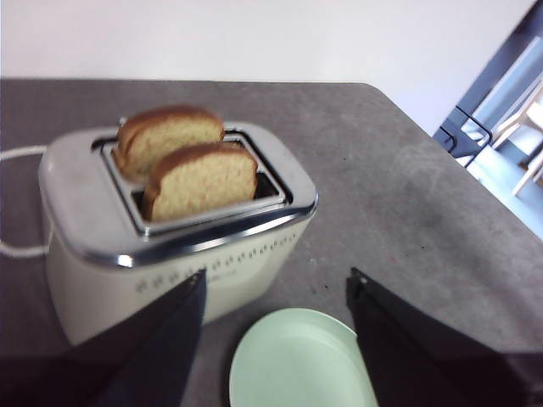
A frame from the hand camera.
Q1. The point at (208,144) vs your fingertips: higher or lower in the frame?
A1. higher

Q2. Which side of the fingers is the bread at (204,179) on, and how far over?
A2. 0.065m to the left

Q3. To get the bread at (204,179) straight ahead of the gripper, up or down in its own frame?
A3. down

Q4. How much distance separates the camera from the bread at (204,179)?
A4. ~0.340m

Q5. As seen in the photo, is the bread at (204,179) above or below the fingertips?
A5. above

